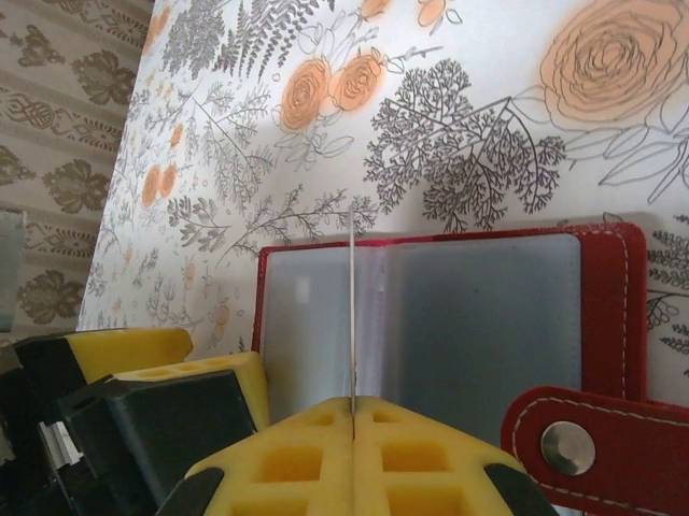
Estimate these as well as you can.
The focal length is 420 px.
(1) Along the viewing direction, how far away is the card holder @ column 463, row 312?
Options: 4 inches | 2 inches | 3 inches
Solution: 4 inches
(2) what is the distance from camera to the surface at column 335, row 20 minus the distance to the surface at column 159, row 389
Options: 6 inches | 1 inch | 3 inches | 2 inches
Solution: 3 inches
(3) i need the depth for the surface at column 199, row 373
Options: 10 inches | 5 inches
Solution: 5 inches
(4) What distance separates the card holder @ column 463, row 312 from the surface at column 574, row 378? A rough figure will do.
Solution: 1 inch
